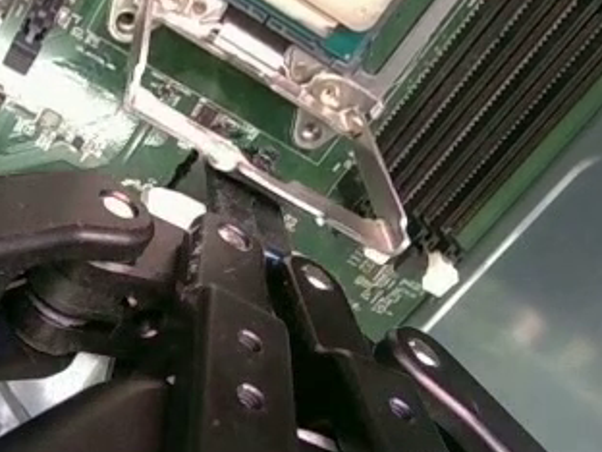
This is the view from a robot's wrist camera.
What's the camera depth reading for the cpu cover at pixel (319, 80), in mm?
Answer: about 193 mm
Work out how far the surface at (593, 396) is from the camera's viewpoint. Give it in mm.
Answer: about 181 mm
Range to the surface at (58, 325), in mm?
Answer: about 107 mm
Could you figure out which of the surface at (402, 346) and the surface at (271, 325) is farther away?
Answer: the surface at (402, 346)
farther from camera: the surface at (203, 85) or the surface at (114, 250)?
Answer: the surface at (203, 85)
